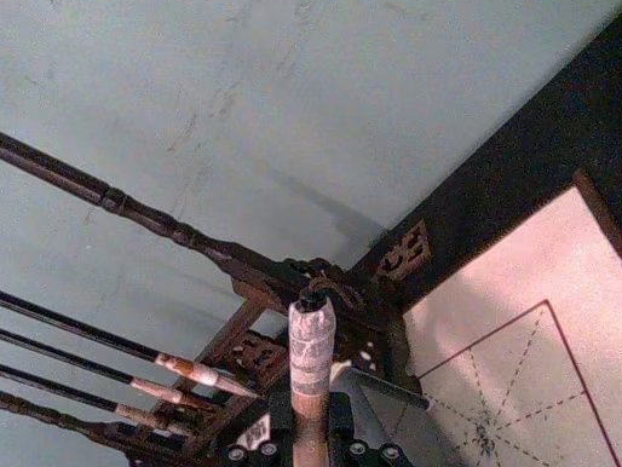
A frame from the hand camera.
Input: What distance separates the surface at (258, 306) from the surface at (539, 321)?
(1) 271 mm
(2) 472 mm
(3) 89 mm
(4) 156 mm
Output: 4
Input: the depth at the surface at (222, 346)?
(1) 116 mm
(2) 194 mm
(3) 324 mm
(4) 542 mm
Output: 3
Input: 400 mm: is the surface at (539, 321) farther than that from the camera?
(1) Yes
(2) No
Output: 2
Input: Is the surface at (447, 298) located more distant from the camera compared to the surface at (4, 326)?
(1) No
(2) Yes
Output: 1
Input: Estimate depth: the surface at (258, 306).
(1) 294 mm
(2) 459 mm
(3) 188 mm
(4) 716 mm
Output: 1
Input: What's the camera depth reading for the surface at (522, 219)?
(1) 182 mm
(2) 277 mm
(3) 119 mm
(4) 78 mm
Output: 2
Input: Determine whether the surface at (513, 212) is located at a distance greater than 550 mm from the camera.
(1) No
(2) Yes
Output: 1
